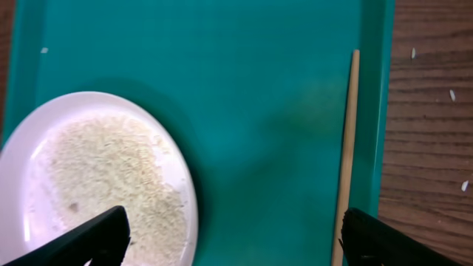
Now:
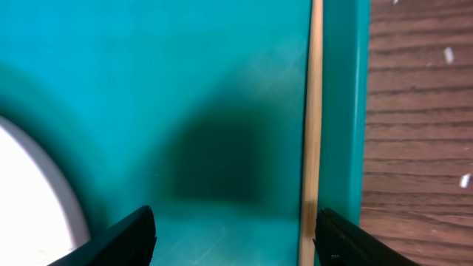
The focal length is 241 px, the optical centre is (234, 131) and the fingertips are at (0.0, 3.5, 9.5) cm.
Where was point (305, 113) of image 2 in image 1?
[344, 131]
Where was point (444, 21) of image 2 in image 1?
[449, 71]
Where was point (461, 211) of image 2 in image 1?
[462, 209]
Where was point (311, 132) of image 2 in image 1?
[347, 143]
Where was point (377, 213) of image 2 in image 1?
[394, 203]
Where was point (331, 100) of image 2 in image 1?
[362, 121]
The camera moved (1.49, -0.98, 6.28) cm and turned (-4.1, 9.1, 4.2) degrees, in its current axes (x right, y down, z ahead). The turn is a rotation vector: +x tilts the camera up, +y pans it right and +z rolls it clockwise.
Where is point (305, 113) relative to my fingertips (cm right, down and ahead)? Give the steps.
In image 1: (344, 131)
Lens distortion: small
With the camera's turn undone = (344, 131) rotated by (4.1, -9.1, -4.2) degrees = (300, 108)
Disparity in x = 300 - 305 = -5 px, too small to triangulate
Depth ≈ 11.2 cm
Right of the camera = (x - centre x) · depth / focal length = (305 - 234) · 11.2 / 241 = 3.3 cm
Down from the camera = (y - centre y) · depth / focal length = (113 - 131) · 11.2 / 241 = -0.8 cm
From the fingertips = (right, down, depth) - fingertips = (3.3, -0.8, 11.2) - (0.0, 3.5, 9.5) = (3.3, -4.3, 1.7) cm
If I closed now, would that point be between the fingertips? no
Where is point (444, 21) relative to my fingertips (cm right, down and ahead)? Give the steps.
In image 1: (449, 71)
Lens distortion: small
With the camera's turn undone = (449, 71) rotated by (4.1, -9.1, -4.2) degrees = (387, 47)
Disparity in x = 387 - 444 = -57 px
Pixels from centre = 387 - 234 = 153 px
Depth = (focal length · move right - pixels from centre · move ahead) / disparity = (241 · 1.49 - 153 · 6.28) / (-57) = (359.09 - 960.84) / (-57) = -601.75 / (-57) = 10.6 cm
Right of the camera ≈ 9.4 cm
Down from the camera ≈ -4.9 cm
From the fingertips = (right, down, depth) - fingertips = (9.4, -4.9, 10.6) - (0.0, 3.5, 9.5) = (9.4, -8.4, 1.1) cm
If I closed now, would that point be between the fingertips? no
